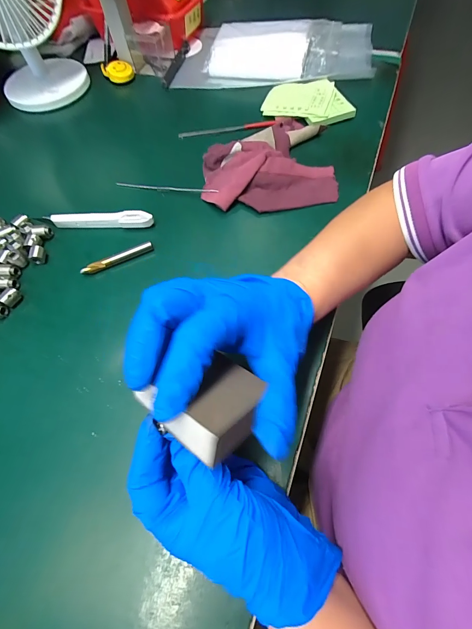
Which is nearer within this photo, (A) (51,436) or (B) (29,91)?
(A) (51,436)

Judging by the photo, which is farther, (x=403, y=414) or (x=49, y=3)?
(x=49, y=3)

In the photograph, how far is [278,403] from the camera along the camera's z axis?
0.164 metres

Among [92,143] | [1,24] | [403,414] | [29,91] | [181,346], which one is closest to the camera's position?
[181,346]

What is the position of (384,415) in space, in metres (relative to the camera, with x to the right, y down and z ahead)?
(0.103, 0.070, 0.209)

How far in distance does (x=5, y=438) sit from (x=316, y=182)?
42.3 centimetres

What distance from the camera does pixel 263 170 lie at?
37.1cm

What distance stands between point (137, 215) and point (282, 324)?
0.824 feet

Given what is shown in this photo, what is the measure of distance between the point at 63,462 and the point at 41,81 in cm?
62.3

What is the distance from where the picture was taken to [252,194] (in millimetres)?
373

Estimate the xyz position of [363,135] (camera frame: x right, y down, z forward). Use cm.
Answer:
(18.0, -25.3, 42.9)

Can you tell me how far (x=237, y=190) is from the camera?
0.368 m

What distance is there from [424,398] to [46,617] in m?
0.296

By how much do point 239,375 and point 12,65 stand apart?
706 millimetres

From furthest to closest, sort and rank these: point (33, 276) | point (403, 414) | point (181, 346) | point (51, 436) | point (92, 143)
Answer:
point (92, 143) > point (33, 276) > point (51, 436) > point (403, 414) > point (181, 346)

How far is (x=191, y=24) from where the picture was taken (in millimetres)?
571

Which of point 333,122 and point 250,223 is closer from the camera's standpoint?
point 250,223

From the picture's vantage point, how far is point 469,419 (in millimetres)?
160

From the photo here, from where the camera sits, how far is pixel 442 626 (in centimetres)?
13.5

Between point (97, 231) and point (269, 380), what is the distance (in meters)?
0.307

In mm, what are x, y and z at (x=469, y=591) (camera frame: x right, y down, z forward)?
(103, 122, 132)

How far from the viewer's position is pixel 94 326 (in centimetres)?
31.4

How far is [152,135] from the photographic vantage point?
59.3 cm
